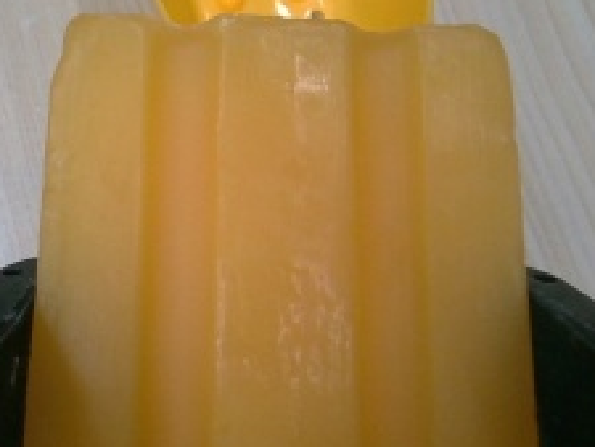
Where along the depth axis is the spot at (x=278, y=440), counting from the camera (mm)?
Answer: 71 mm.
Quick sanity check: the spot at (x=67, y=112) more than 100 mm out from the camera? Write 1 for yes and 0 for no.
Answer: 0
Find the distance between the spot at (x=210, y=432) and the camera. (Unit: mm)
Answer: 70 mm.
